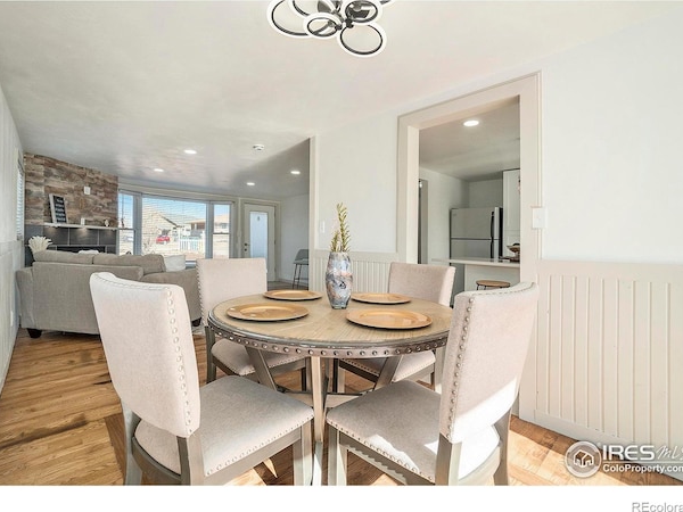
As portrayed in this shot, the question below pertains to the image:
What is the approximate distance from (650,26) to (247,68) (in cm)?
216

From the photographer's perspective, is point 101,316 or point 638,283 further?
point 638,283

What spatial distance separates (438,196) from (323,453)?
457 cm

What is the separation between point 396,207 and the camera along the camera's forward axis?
9.31ft

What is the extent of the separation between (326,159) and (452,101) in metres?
1.40

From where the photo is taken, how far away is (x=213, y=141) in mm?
3794

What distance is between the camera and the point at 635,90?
1.69 meters

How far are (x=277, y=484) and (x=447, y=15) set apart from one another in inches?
89.2

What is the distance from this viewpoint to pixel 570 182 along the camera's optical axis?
1.90 metres

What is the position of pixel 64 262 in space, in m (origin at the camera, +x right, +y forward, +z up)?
(-2.87, 3.49, -0.06)

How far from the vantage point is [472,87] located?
7.62 ft

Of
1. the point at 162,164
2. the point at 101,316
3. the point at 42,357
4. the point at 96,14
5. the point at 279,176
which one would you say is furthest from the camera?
the point at 279,176

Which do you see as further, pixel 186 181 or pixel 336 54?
pixel 186 181

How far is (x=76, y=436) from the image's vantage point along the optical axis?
69.4 inches

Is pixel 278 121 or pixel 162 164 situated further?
pixel 162 164

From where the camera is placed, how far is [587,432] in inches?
71.0

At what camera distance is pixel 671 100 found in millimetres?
1594

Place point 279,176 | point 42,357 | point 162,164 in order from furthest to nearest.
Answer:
point 279,176, point 162,164, point 42,357

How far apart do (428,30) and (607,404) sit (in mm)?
2139

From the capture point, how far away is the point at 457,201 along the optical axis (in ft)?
19.3

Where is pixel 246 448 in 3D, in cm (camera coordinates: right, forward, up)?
(-28, 101, -58)

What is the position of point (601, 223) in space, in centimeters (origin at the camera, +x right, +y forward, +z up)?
(138, 180, 17)

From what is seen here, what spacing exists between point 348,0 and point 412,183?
1624mm
